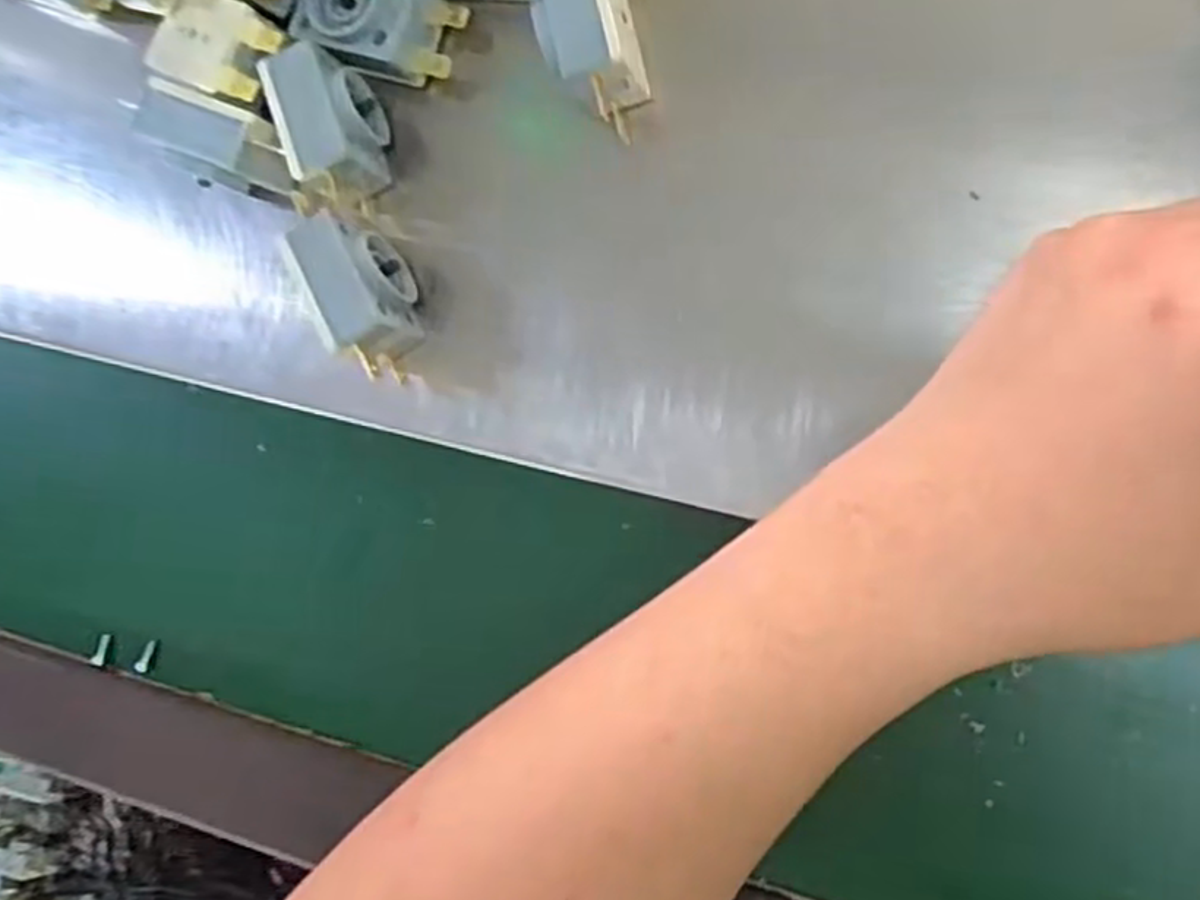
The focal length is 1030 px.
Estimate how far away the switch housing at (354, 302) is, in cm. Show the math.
Opposite edges: (321, 210), (391, 368)
Real size ≈ 4.9 cm
Size in pixels = √((391 − 321)² + (368 − 210)²) = 173 px
Depth = focal length × real size / size in pixels = 1030 × 4.9 / 173 = 29.2 cm
